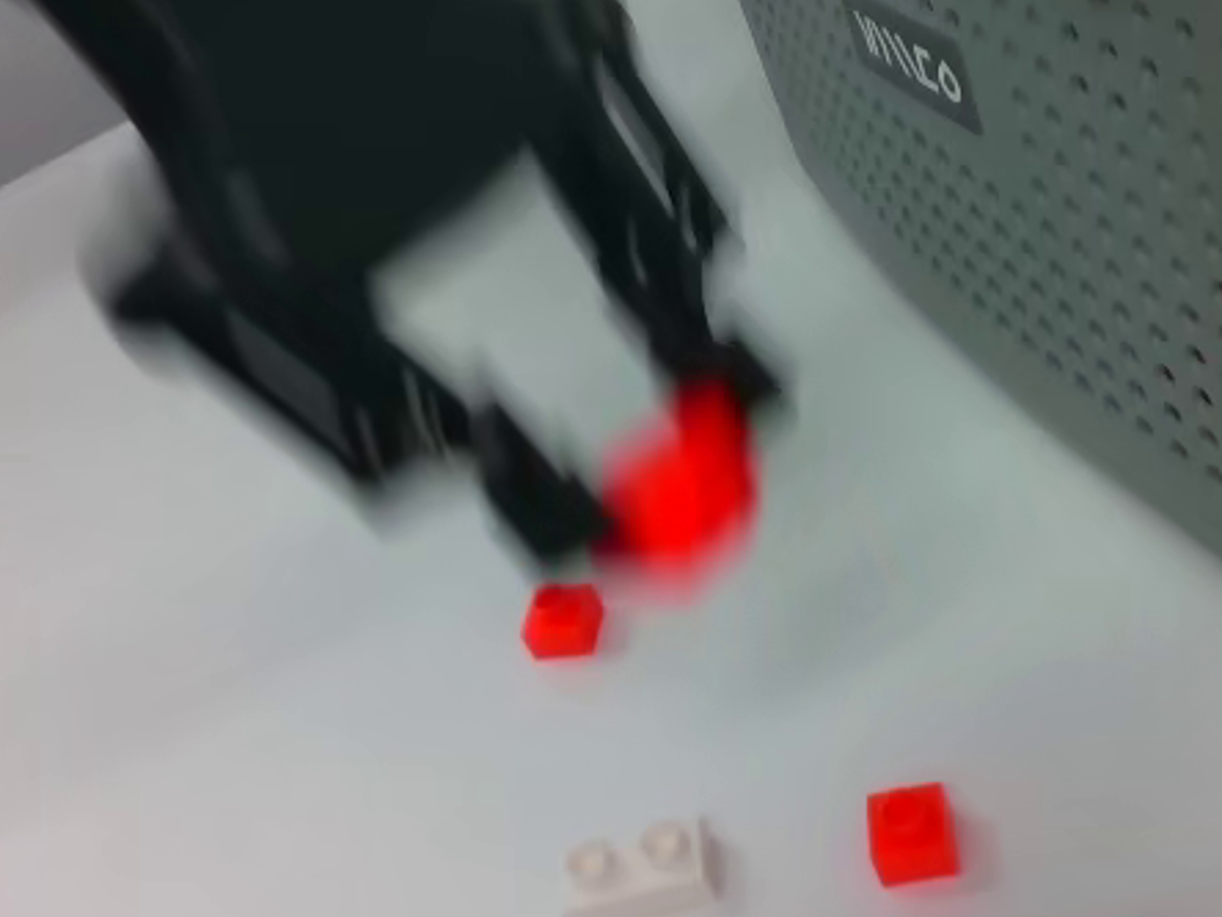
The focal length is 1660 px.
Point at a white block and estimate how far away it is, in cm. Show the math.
Position in the image: (620, 888)
Edge pixels: (571, 895), (709, 856)
Apparent size = √((709 - 571)² + (895 - 856)²) = 143 px
True size ≈ 3.0 cm
Distance = focal length × true size / apparent size = 1660 × 3.0 / 143 = 34.8 cm
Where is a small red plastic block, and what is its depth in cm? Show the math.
Position in the image: (915, 846)
Edge pixels: (903, 788), (919, 880)
Apparent size = √((919 - 903)² + (880 - 788)²) = 93 px
True size ≈ 1.8 cm
Distance = focal length × true size / apparent size = 1660 × 1.8 / 93 = 32.1 cm
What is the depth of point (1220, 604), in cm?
35.0
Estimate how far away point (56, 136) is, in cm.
81.7
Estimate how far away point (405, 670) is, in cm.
41.6
